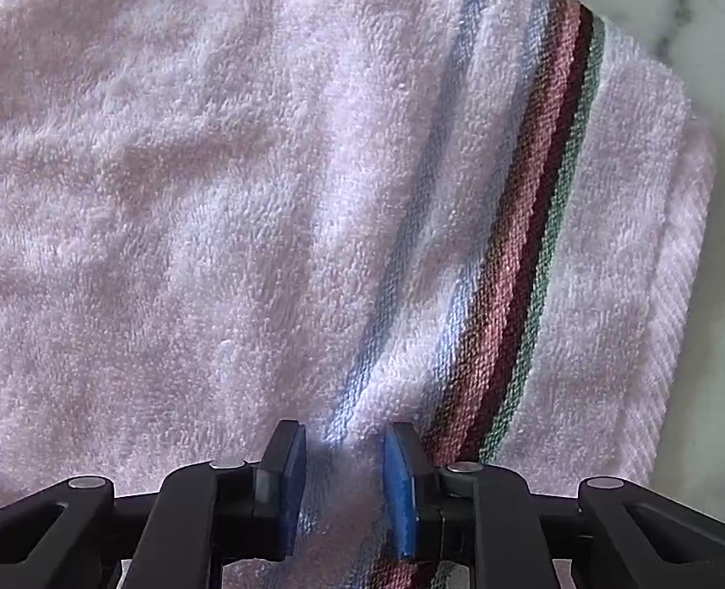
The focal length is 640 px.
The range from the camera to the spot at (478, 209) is 165 millimeters.
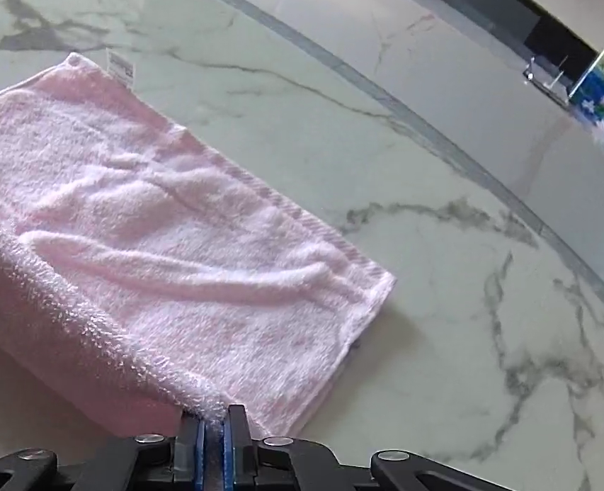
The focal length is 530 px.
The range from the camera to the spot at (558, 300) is 508 millimeters.
